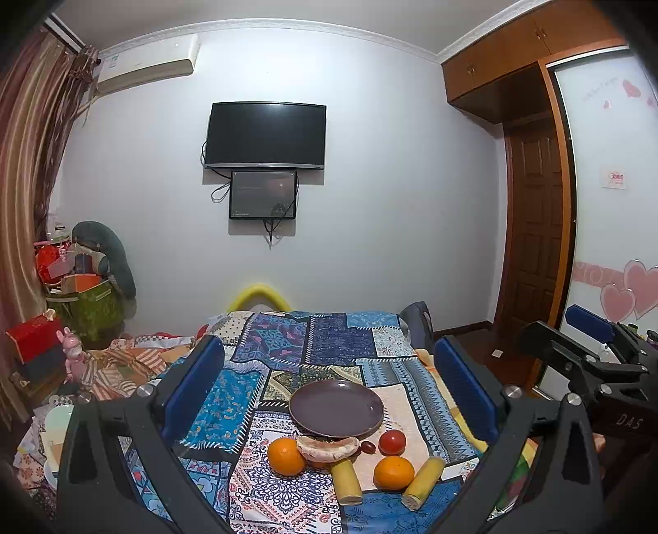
Question: How long would a straight line from the surface at <530, 180> to the surface at <157, 217> be? Roughly is fine.
Answer: 9 ft

Question: How far away does the surface at <157, 217> sit from the point where this was shot? Roughly is fine.
Answer: 4 ft

Question: When you look at this photo, can you tell me which of the two, the surface at <530, 180> or the surface at <161, 186>, is positioned farther away from the camera that took it?
Answer: the surface at <530, 180>

